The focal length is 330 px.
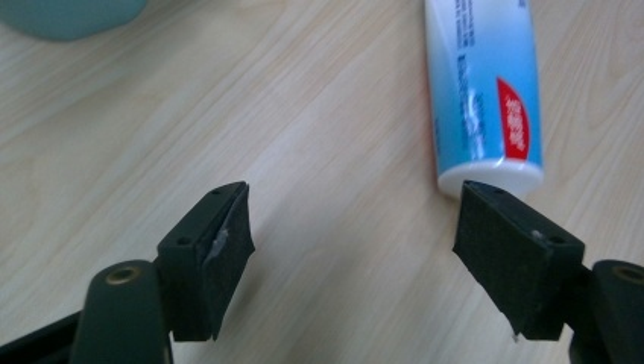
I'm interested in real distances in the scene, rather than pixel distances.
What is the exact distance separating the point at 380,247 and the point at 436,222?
2.9 cm

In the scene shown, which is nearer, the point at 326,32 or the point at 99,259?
the point at 99,259

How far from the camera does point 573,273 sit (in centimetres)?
6.6

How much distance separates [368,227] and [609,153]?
14.0 centimetres

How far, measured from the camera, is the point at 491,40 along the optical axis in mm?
138

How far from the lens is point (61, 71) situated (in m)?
0.14

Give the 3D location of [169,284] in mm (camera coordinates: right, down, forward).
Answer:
(-31, 21, 67)

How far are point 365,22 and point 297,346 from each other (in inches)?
6.24

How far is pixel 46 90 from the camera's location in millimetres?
135

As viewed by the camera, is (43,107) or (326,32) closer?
(43,107)

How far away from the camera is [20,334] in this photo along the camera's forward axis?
4.26 inches

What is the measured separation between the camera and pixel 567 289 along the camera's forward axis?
6.7 cm

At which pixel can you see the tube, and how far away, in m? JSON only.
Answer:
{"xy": [487, 91], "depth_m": 0.128}

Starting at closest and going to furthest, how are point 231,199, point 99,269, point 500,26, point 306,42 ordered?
point 231,199 → point 99,269 → point 500,26 → point 306,42

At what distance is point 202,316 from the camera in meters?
0.07

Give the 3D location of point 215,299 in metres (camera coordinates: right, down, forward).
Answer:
(-0.024, 0.026, 0.073)

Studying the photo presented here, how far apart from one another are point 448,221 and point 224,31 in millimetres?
137

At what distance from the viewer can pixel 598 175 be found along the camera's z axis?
166mm
